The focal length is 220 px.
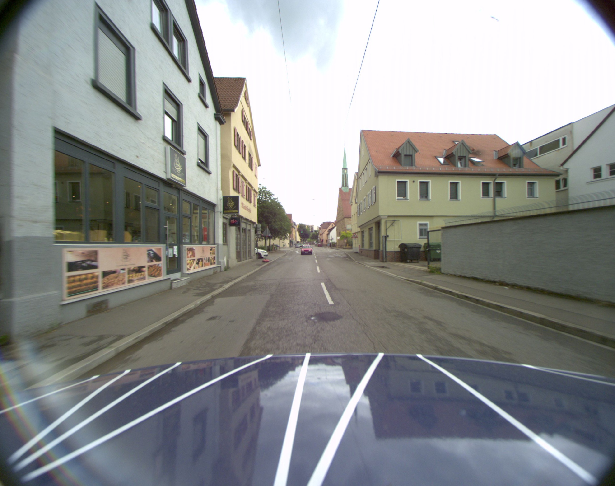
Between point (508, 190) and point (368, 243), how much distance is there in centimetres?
1178

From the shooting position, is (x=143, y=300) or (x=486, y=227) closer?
(x=143, y=300)

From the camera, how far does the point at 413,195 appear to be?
658 inches

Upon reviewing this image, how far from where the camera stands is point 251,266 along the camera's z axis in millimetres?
15308

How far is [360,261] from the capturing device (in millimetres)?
18704

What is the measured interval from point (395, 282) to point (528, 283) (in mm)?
4092

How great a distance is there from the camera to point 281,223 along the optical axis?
3764 cm

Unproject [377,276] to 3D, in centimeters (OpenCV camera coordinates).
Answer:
(349, 158, 1087)

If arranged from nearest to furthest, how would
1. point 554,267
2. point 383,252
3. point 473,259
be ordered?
point 554,267
point 473,259
point 383,252

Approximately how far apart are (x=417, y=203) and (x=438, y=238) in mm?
3309

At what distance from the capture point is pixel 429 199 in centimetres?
1692

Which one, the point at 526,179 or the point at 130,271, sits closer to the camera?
the point at 130,271

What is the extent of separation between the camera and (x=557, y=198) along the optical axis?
2000cm

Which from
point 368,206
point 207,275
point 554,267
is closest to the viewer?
point 554,267

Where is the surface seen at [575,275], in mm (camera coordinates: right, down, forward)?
(6294, 716, 5085)

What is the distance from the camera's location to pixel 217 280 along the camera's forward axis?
32.3 ft

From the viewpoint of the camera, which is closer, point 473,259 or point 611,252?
point 611,252

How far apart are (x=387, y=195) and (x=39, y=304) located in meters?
17.3

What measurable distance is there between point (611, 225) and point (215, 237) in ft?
43.3

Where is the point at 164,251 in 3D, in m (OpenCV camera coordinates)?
(-4.78, 0.21, 7.17)

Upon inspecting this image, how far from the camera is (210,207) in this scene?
35.9ft

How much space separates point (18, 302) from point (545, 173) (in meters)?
28.4

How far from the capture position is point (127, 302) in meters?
5.45
